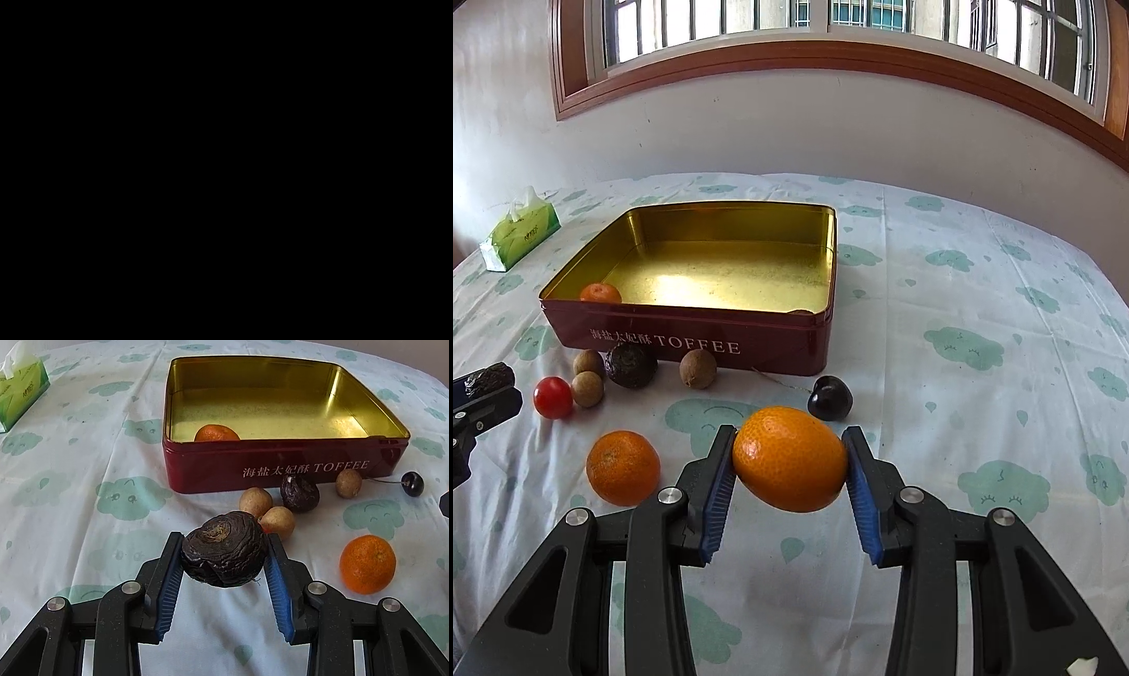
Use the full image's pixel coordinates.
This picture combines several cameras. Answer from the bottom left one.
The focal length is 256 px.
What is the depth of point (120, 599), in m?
0.069
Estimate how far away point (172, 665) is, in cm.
11.4
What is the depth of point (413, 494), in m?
0.206
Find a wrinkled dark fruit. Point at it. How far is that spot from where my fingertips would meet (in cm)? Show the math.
Where the fingertips would meet: at (223, 539), depth ≈ 13.1 cm
Wrinkled dark fruit: at (224, 551), depth ≈ 10.0 cm
Forward = object depth - fingertip depth = 10.0 - 13.1 = -3.1 cm
Right of the fingertips ≈ 0.0 cm
Down from the fingertips ≈ -0.3 cm
Total distance = √(forward² + right² + down²) = √((-3.1)² + 0.0² + (-0.3)²) = 3.1 cm
